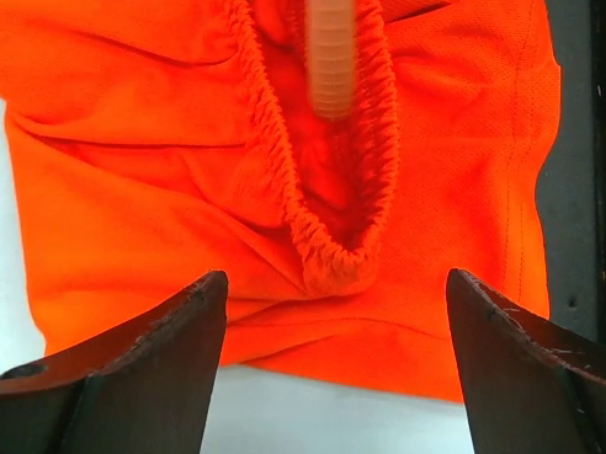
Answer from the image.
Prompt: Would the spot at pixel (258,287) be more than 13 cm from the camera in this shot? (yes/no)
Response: Yes

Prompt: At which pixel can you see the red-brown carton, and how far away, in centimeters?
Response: I don't see a red-brown carton.

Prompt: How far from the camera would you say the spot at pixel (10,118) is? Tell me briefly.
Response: Around 26.6 cm.

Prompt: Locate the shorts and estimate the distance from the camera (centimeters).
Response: (118,174), 25.3 cm

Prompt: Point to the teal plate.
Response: I can't see the teal plate here.

